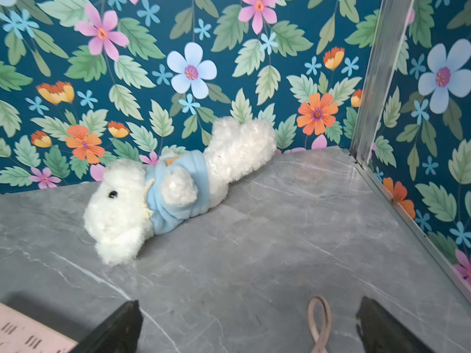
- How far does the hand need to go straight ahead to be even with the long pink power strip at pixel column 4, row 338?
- Approx. 8.9 centimeters
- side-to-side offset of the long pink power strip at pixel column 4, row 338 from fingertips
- Left 26.7 centimeters
